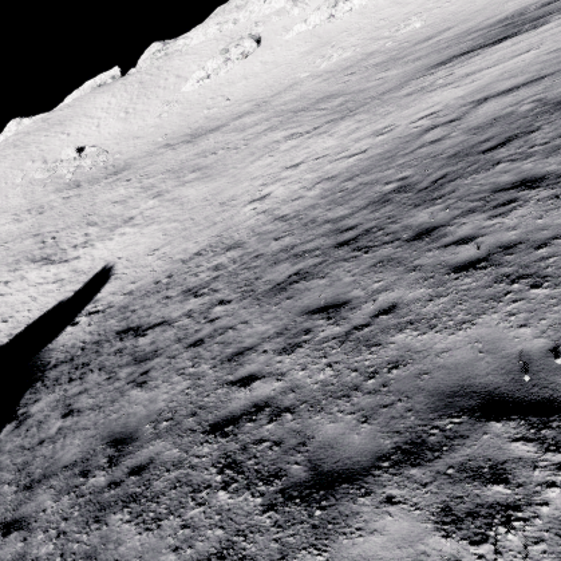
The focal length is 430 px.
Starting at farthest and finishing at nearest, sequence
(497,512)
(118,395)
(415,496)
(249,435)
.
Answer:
1. (118,395)
2. (249,435)
3. (415,496)
4. (497,512)

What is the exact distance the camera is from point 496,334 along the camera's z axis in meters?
4.56

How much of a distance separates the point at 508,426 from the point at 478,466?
18.0 inches

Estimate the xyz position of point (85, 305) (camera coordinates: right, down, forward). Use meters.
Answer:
(-10.81, 1.50, 23.44)

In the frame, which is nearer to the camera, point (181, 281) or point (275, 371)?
point (275, 371)

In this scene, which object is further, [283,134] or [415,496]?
[283,134]

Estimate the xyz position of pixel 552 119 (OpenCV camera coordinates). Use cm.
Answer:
(617, -356, 1045)

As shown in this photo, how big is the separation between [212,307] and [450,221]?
6.37 metres

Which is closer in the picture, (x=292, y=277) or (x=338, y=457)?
(x=338, y=457)

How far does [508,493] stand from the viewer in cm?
286

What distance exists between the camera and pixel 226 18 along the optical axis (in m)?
76.2

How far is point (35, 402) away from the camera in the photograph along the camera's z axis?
509 inches

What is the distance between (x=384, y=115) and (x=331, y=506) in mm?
22115

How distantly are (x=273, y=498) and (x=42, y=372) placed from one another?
1582cm

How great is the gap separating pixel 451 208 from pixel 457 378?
17.4 ft

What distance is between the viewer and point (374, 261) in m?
8.27

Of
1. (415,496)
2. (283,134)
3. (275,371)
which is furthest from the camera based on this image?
(283,134)

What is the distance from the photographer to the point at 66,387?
1259cm

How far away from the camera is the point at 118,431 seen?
7.32m

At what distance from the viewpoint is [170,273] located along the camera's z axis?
65.5 ft

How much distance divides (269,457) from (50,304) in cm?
2650

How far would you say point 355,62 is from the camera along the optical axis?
156 feet

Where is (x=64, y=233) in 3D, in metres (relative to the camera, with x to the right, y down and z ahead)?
(-18.70, -3.85, 37.56)
